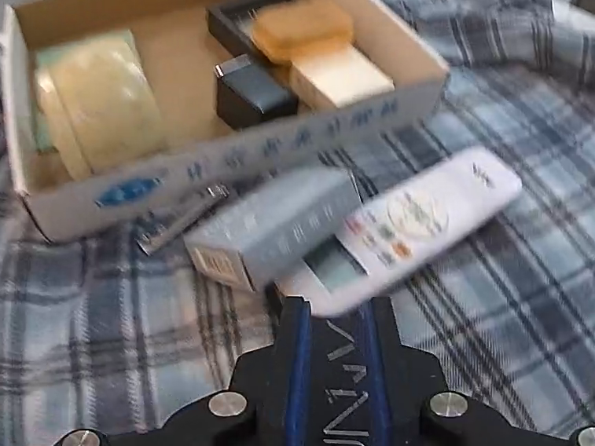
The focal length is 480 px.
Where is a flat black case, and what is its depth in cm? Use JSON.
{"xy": [343, 411], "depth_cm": 15.7}
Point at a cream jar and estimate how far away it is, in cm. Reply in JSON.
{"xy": [101, 108], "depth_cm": 18.1}
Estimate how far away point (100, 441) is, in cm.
6.3
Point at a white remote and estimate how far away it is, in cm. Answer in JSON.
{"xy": [416, 226], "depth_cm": 22.1}
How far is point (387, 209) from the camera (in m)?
0.23
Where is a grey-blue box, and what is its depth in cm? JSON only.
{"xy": [270, 234], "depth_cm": 17.9}
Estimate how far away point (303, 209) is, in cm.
19.1
